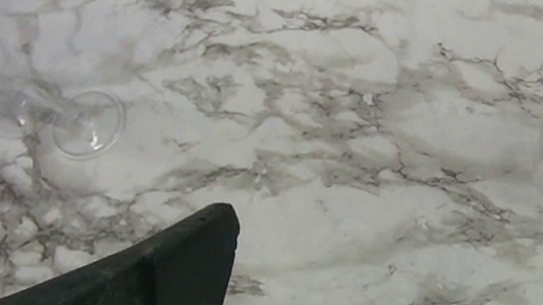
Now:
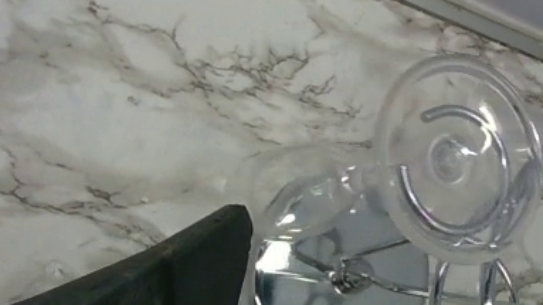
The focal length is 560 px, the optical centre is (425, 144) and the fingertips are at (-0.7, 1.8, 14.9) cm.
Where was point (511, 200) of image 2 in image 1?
out of view
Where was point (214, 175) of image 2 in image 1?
[528, 160]
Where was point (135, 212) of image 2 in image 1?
[472, 186]
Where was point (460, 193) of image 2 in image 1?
out of view
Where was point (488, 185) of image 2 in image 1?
out of view
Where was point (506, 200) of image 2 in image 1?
out of view
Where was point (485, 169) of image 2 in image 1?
out of view
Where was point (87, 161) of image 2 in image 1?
[441, 150]
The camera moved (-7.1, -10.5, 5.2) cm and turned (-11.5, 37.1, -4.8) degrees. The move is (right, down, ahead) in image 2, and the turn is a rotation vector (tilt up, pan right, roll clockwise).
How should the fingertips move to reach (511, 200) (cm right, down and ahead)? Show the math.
In image 1: out of view, so can't triangulate
Depth ≈ 19.8 cm
Right of the camera = (x − centre x) × depth / focal length = (511 − 425) × 19.8 / 560 = 3.0 cm
Down from the camera = (y − centre y) × depth / focal length = (200 − 144) × 19.8 / 560 = 2.0 cm
From the fingertips = (right, down, depth) − fingertips = (3.0, 2.0, 19.8) − (-0.7, 1.8, 14.9) = (3.7, 0.2, 4.9) cm
Between the fingers? no
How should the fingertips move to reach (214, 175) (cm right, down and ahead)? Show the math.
In image 1: (528, 160)
Lens distortion: small
Without the rotation = (528, 160) rotated by (11.5, -37.1, 4.8) degrees = (145, 31)
Shift in y = 31 − 175 = -144 px
Pixels from centre = 31 − 144 = -113 px
Depth = (focal length × move down − pixels from centre × move ahead) / shift = (560 × (-10.5) − (-113) × 5.2) / (-144) = (-5880 − (-587.6)) / (-144) = -5292.4 / (-144) = 36.8 cm
Right of the camera = (x − centre x) × depth / focal length = (214 − 425) × 36.8 / 560 = -13.9 cm
Down from the camera = (y − centre y) × depth / focal length = (175 − 144) × 36.8 / 560 = 2.0 cm
From the fingertips = (right, down, depth) − fingertips = (-13.9, 2.0, 36.8) − (-0.7, 1.8, 14.9) = (-13.2, 0.2, 21.9) cm
Between the fingers? no
